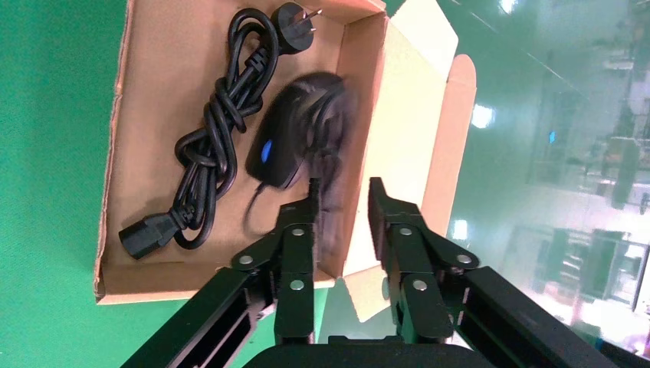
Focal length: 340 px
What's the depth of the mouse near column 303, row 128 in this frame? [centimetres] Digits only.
25.7

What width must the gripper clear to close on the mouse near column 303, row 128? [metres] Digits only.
0.068

